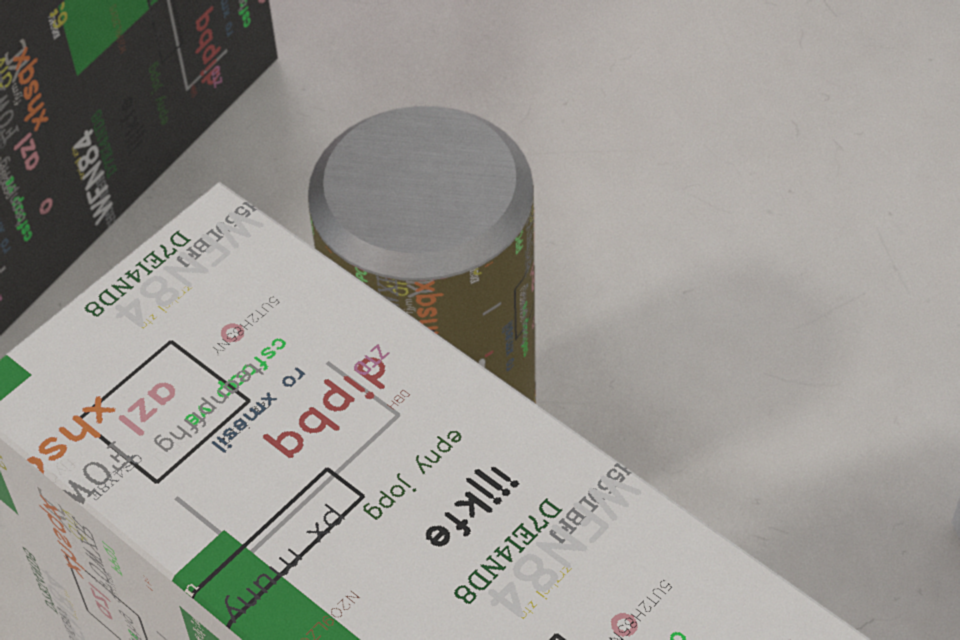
From the camera, how far is the spot at pixel column 97, row 331?
Options: 127 millimeters | 79 millimeters | 333 millimeters | 206 millimeters
Answer: 333 millimeters
Does the spot at pixel column 49, row 72 fall at a range of less than 200 millimeters from the camera?
Options: Yes | No
Answer: No
The spot at pixel column 49, row 72 is how far from the spot at pixel column 97, row 331?
Options: 42 millimeters | 139 millimeters | 251 millimeters | 77 millimeters
Answer: 251 millimeters
The spot at pixel column 187, row 129 closer than the spot at pixel column 466, row 162?
Options: Yes | No
Answer: No
Which one is closer to the lens, the spot at pixel column 421, row 136 or the spot at pixel column 281, row 160, in this image?
Options: the spot at pixel column 421, row 136 | the spot at pixel column 281, row 160
Answer: the spot at pixel column 421, row 136
